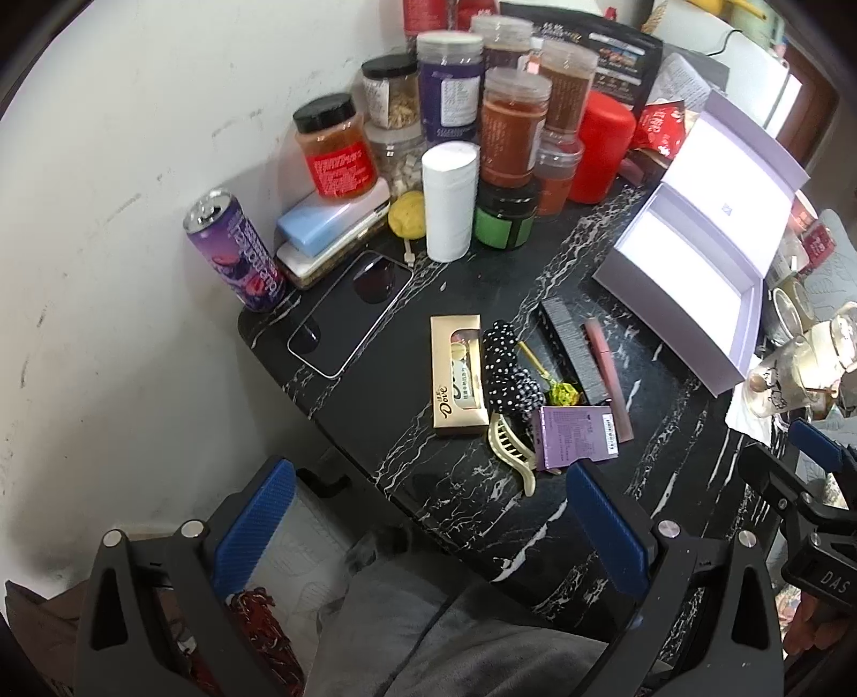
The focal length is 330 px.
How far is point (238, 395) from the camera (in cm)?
44.4
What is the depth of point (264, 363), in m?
0.320
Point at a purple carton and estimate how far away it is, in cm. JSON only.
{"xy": [566, 434], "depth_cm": 24.7}
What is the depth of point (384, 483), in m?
0.272
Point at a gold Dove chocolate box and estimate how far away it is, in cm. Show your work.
Position in the image: (456, 359)
Edge pixels: (432, 376), (480, 374)
Apparent span = √((480 - 432)² + (376 - 374)²) = 48 px
Real span ≈ 3.9 cm
Distance = focal length × real span / apparent span = 330 × 3.9 / 48 = 26.8 cm
